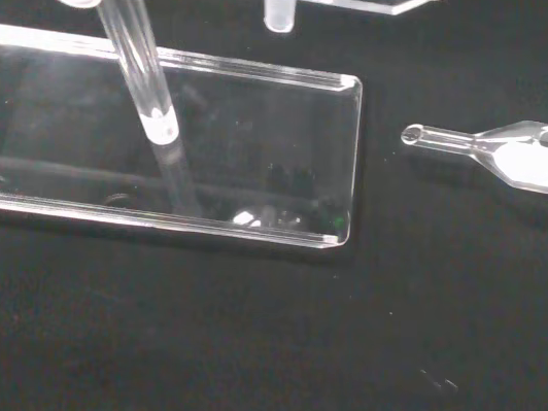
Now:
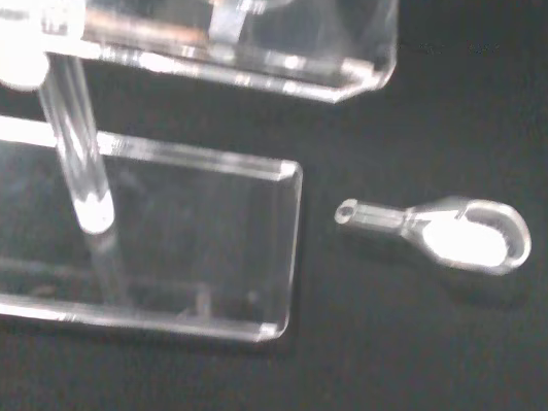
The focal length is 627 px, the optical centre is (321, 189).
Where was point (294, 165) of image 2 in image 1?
[354, 77]
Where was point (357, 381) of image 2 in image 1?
[415, 291]
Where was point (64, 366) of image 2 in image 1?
[139, 269]
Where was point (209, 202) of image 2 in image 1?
[270, 115]
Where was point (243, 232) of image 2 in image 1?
[304, 145]
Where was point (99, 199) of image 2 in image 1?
[163, 111]
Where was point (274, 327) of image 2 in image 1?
[336, 237]
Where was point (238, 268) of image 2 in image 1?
[299, 180]
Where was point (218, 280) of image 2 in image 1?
[280, 192]
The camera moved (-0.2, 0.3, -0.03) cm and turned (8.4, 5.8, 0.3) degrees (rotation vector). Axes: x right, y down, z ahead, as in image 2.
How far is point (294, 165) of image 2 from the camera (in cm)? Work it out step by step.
Match in image 1: (354, 77)
Lens distortion: small
Without the rotation = (354, 77) rotated by (-8.4, -5.8, -0.3) degrees = (290, 170)
Parallax in y = 170 - 165 = 5 px, too small to triangulate
Estimated depth: about 35.6 cm
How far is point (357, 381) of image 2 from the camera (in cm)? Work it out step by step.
Match in image 1: (415, 291)
Lens distortion: small
Without the rotation = (415, 291) rotated by (-8.4, -5.8, -0.3) degrees = (354, 387)
Parallax in y = 387 - 381 = 6 px, too small to triangulate
Estimated depth: about 30.7 cm
